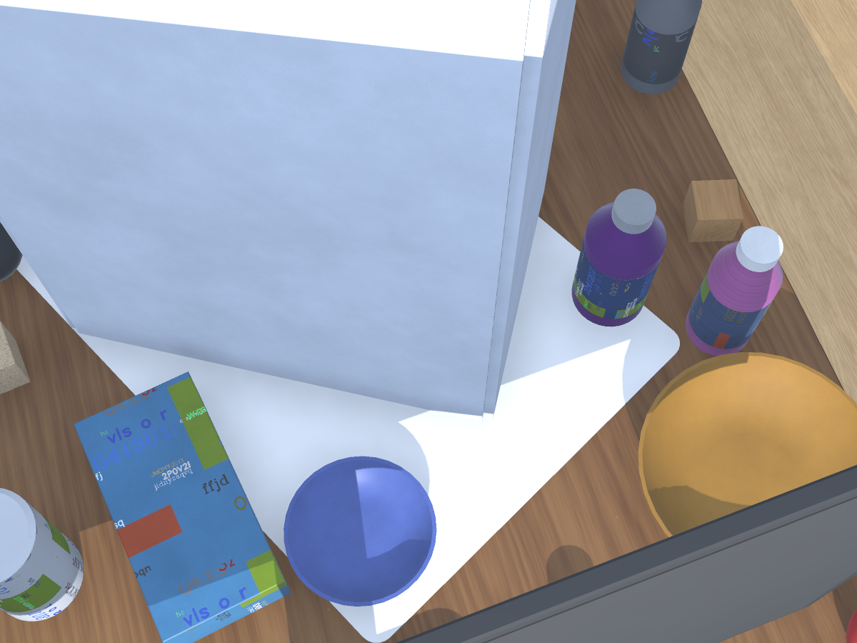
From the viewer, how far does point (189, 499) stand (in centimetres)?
84.0

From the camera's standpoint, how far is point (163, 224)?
2.376 ft

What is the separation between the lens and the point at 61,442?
2.963ft

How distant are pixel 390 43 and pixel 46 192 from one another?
1.016ft

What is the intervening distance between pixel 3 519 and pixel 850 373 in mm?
1338

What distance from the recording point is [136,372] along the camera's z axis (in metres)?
0.926

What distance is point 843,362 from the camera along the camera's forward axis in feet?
5.723

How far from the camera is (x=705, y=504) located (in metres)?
0.877

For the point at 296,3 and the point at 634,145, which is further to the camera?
the point at 634,145

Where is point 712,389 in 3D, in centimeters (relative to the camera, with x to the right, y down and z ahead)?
(22.0, 5.3, 90.0)

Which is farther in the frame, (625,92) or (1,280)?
(625,92)

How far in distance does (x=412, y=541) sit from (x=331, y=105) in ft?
1.317

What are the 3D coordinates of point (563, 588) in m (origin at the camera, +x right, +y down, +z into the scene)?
(0.041, 0.081, 0.354)

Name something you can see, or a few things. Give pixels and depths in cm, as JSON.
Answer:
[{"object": "cube", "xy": [712, 211], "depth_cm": 94.6}, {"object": "bowl", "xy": [741, 436], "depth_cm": 89.9}]

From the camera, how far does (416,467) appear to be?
2.926 feet

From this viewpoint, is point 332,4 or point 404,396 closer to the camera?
point 332,4

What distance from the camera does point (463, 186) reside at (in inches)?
23.68

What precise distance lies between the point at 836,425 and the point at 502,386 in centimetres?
25.6
